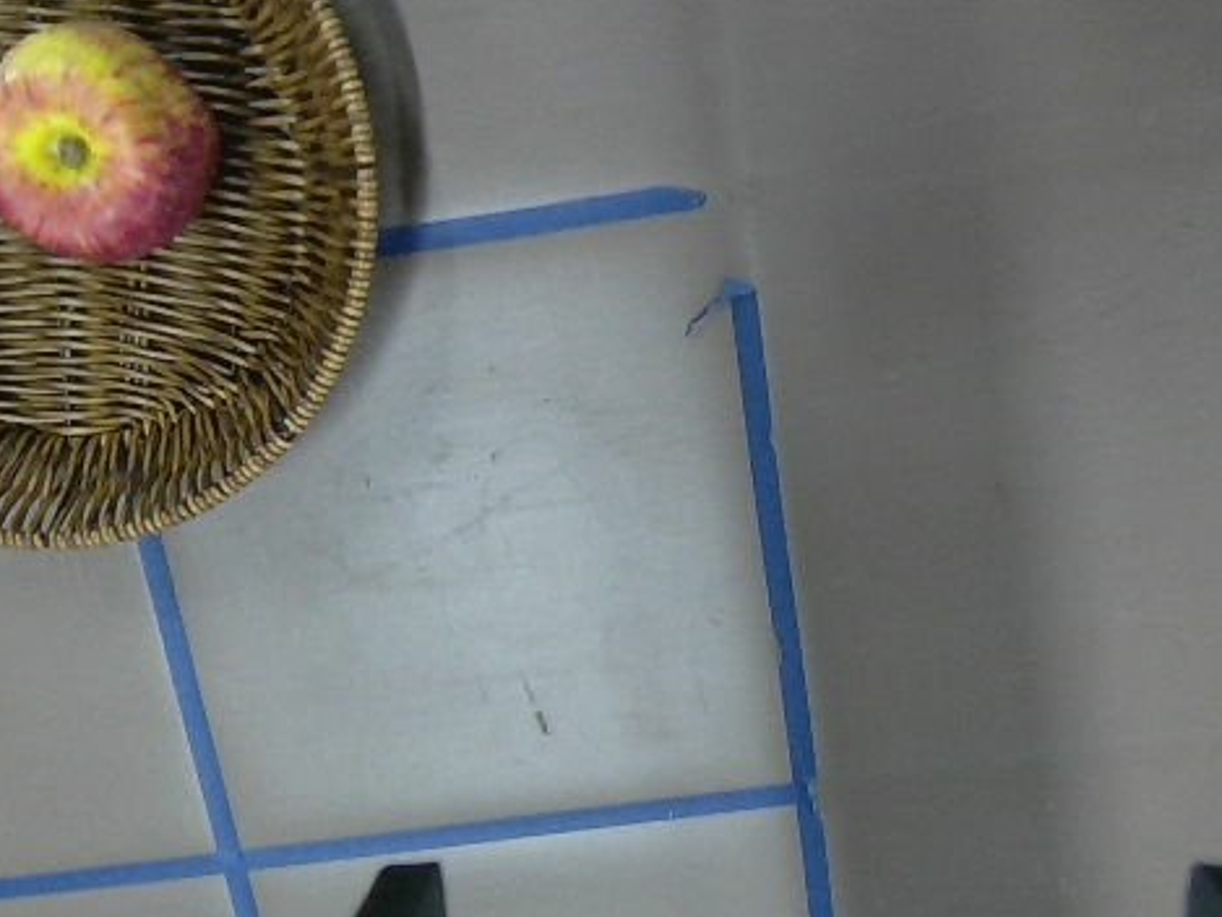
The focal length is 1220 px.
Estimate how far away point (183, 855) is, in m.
0.496
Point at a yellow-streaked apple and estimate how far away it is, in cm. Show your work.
Position in the image: (95, 144)
Opposite edges: (44, 245), (146, 42)
Apparent span = sqrt((146 - 44)^2 + (245 - 42)^2) = 227 px
Physical span: about 7.1 cm
Distance from the camera = focal length * physical span / apparent span = 1220 * 7.1 / 227 = 38.2 cm
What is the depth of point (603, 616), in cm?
46.9
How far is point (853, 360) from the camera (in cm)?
44.4
